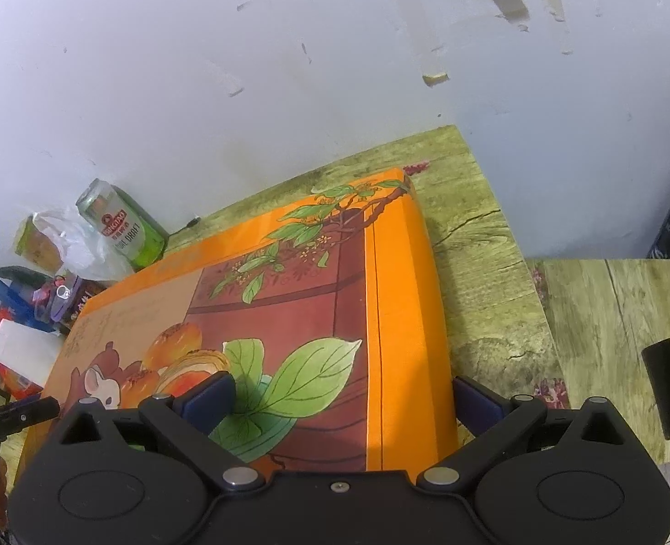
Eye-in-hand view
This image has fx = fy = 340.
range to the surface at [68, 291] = 43 centimeters
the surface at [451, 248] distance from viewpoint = 28 centimeters
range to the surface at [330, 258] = 17 centimeters
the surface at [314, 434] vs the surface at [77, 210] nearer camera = the surface at [314, 434]
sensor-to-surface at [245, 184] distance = 46 centimeters
